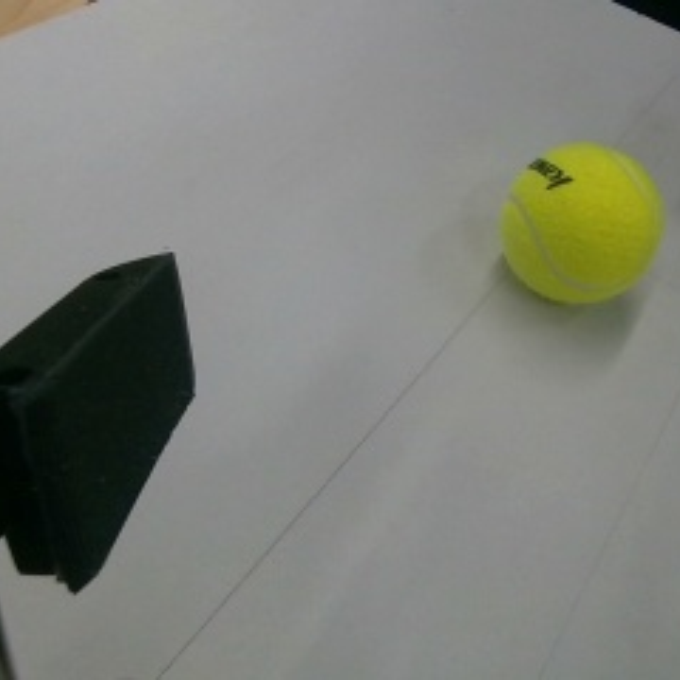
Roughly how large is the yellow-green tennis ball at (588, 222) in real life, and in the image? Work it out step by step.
Physical size ≈ 6.2 cm
Edges: (502, 222), (661, 222)
Size in the image = 661 - 502 = 159 px
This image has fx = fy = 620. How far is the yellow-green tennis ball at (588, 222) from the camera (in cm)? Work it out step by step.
Distance = focal length * physical size / size in the image = 620 * 6.2 / 159 = 24.2 cm
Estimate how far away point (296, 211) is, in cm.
28.9
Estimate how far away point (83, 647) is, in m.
0.174
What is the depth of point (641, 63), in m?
0.424
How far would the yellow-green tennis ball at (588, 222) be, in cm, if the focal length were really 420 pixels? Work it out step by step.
Distance = focal length * physical size / size in the image = 420 * 6.2 / 159 = 16.4 cm
